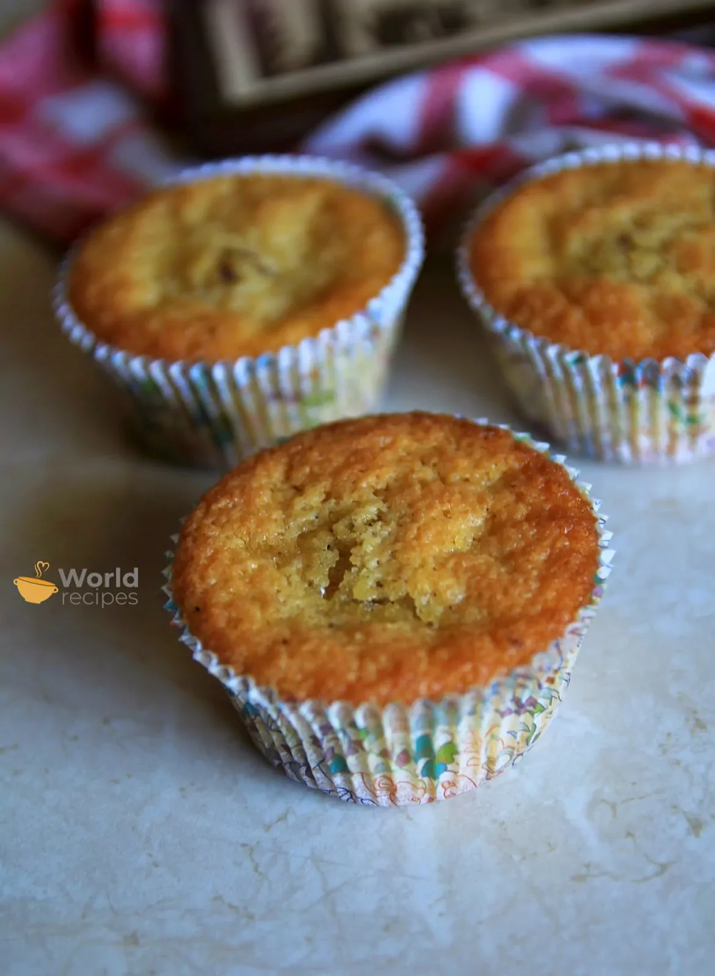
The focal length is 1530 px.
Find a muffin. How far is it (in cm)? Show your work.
Pixel: (392, 600)
Opposite edges: (185, 632), (604, 569)
Apparent span = sqrt((604 - 185)^2 + (632 - 569)^2) = 424 px
Actual span ≈ 6.9 cm
Distance from the camera = focal length * actual span / apparent span = 1530 * 6.9 / 424 = 24.9 cm
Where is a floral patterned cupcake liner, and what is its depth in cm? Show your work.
Pixel: (413, 728)
Opposite edges: (261, 751), (569, 673)
Apparent span = sqrt((569 - 261)^2 + (751 - 673)^2) = 318 px
Actual span ≈ 5.1 cm
Distance from the camera = focal length * actual span / apparent span = 1530 * 5.1 / 318 = 24.5 cm
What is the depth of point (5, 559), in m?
0.31
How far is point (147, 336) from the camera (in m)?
0.30
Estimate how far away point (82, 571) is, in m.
0.31
